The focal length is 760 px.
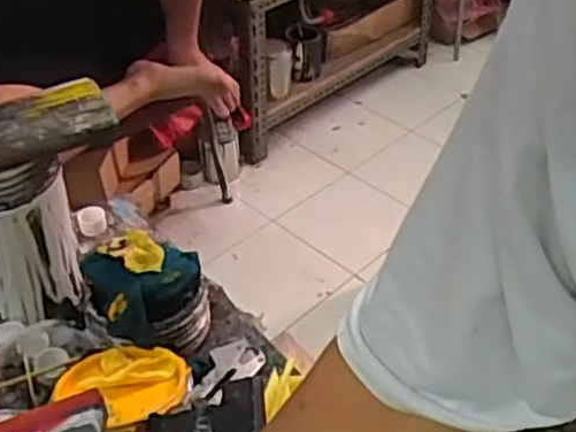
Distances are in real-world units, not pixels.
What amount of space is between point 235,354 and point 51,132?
0.249 meters

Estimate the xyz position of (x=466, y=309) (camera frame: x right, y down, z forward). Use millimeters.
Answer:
(75, 39, 314)

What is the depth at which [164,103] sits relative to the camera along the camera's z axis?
69.02 inches

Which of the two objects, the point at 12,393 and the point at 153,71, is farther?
the point at 153,71

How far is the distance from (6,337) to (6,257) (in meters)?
0.076

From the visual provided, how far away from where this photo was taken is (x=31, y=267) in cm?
71.2

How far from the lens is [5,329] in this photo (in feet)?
2.396

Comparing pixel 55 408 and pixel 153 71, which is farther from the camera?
pixel 153 71

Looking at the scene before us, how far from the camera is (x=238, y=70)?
84.03 inches

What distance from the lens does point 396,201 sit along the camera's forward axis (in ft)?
7.000

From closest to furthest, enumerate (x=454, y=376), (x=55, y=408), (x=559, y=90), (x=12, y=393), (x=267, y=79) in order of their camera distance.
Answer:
(x=559, y=90), (x=454, y=376), (x=55, y=408), (x=12, y=393), (x=267, y=79)

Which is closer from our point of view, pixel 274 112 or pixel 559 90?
pixel 559 90

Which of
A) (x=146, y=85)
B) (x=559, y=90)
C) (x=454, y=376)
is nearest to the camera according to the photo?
(x=559, y=90)

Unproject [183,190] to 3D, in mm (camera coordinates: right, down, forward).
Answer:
(-291, -77, 2220)

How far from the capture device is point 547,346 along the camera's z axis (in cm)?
29.1

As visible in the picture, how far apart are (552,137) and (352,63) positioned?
2334 millimetres

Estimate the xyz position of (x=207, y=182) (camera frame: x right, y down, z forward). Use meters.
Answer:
(-0.228, -0.102, 2.258)

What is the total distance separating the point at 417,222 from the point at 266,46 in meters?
1.858

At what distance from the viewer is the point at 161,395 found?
2.051ft

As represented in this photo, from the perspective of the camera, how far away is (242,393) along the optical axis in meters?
0.586

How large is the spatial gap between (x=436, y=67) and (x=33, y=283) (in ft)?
7.598

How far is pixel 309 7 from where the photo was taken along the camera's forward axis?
2.452 meters

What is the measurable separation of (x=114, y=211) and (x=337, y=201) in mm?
1363
